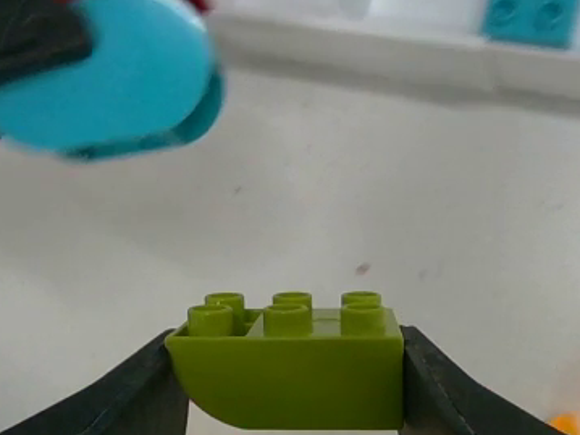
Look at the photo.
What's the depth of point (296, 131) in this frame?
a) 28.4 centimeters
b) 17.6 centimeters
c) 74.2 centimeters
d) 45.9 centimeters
a
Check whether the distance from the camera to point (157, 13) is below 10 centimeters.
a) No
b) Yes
a
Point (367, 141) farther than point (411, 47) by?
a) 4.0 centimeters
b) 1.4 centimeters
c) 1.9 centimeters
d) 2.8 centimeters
a
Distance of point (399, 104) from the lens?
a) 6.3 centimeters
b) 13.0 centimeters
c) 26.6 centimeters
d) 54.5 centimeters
c
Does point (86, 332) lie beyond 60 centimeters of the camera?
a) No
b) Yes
a
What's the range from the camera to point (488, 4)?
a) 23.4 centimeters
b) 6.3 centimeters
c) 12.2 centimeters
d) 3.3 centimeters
a
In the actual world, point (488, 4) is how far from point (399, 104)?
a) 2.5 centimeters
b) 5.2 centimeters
b
